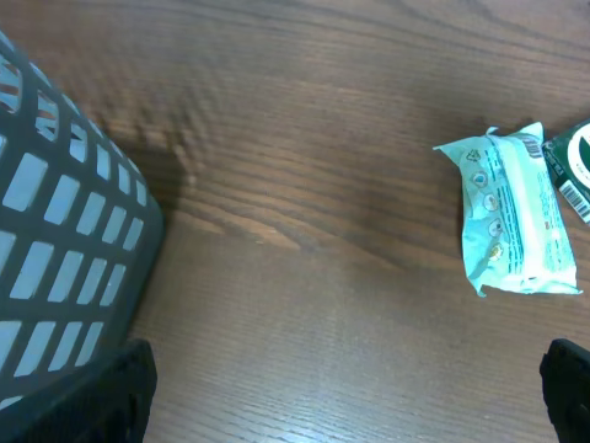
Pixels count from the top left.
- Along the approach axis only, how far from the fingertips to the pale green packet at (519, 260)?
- Approx. 5.6 in
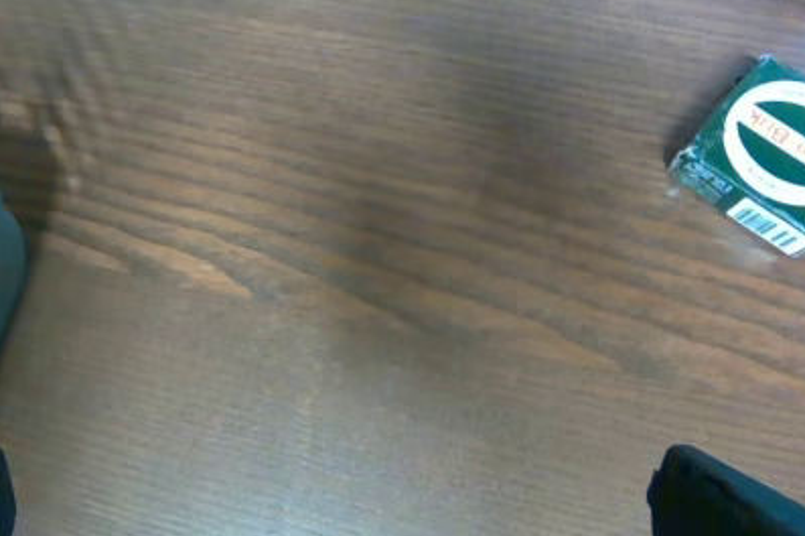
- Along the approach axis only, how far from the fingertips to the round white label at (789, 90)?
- Approx. 8.3 in
